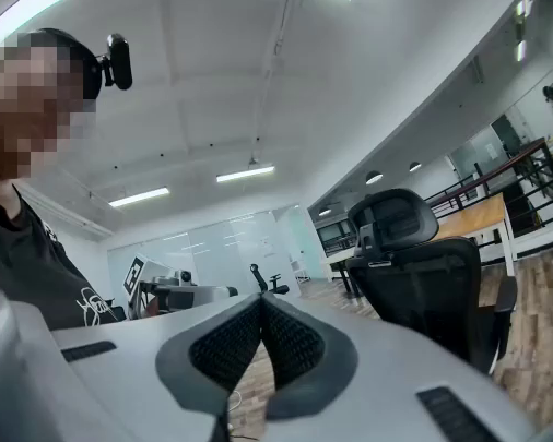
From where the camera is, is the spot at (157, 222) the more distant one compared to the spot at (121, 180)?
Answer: yes
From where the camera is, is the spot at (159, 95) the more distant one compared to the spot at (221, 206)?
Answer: no
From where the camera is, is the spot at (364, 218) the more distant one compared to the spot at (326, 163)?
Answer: no
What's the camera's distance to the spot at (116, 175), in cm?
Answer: 253
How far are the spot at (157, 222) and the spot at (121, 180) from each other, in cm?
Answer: 132
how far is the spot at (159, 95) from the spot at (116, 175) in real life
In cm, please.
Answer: 206
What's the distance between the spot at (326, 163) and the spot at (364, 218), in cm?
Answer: 345
